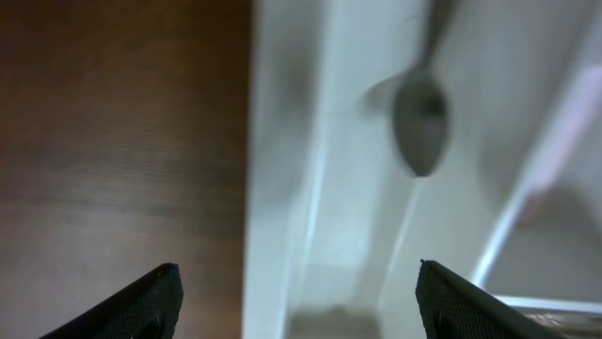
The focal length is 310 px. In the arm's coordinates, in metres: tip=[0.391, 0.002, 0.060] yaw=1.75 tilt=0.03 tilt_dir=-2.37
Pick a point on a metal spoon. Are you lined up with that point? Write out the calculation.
Metal spoon: pixel (420, 117)
Where the gripper would land: (300, 237)
Offset right in the image ≈ 0.051 m
Offset up in the image ≈ 0.036 m
Image right, in the arm's axes = (cos(yaw), sin(yaw)) = (cos(1.75), sin(1.75)) = (-0.178, 0.984)
Image up, in the arm's axes = (-sin(yaw), cos(yaw)) = (-0.984, -0.178)
Move = offset right * image right + offset up * image up = 0.051 * (-0.178, 0.984) + 0.036 * (-0.984, -0.178) = (-0.045, 0.044) m
Goal = tip + move = (0.391, 0.002) + (-0.045, 0.044) = (0.346, 0.046) m
Length of the move = sqrt((-0.045)^2 + 0.044^2) = 0.063 m
Lined up (within 0.02 m)? 0.063 >= 0.02, so no
